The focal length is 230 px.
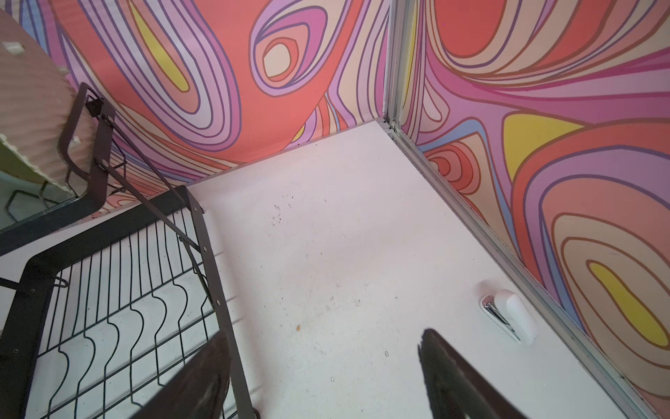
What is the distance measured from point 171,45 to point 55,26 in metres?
0.15

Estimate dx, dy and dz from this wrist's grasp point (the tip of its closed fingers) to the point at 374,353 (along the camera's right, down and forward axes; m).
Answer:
(0.072, 0.130, 0.219)

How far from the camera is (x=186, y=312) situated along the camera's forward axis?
0.36m

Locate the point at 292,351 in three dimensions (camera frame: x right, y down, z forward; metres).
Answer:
(-0.040, 0.185, 0.326)

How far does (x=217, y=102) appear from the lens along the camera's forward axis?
1.645ft

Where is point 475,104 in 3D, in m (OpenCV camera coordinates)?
(0.254, -0.161, 0.386)

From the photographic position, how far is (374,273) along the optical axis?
0.38 m

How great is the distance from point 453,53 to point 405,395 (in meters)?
0.48

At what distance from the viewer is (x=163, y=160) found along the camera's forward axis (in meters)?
0.55

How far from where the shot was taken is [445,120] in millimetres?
466

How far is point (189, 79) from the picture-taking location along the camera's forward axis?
461 mm

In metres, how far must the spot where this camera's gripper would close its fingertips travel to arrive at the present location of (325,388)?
0.26

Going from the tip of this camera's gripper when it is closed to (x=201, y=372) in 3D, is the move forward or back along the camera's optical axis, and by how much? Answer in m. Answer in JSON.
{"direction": "back", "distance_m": 0.023}

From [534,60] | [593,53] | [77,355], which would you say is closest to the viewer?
[593,53]

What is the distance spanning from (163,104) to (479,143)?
603 mm

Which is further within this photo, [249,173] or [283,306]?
[249,173]

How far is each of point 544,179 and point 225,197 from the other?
21.92 inches

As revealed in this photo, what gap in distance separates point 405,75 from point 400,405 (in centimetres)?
58.9

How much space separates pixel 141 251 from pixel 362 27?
0.60 meters

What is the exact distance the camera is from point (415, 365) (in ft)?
0.98

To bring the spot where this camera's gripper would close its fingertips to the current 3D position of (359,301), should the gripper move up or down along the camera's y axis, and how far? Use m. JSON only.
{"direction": "down", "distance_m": 0.080}

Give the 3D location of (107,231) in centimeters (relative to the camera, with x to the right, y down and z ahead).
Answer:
(-40.3, 3.9, 44.4)

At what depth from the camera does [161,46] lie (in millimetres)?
416

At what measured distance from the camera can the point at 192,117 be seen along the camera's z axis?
0.51 m

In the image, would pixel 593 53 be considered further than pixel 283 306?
No

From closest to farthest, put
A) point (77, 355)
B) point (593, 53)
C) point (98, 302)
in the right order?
point (593, 53) → point (77, 355) → point (98, 302)

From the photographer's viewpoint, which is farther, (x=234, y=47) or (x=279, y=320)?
(x=234, y=47)
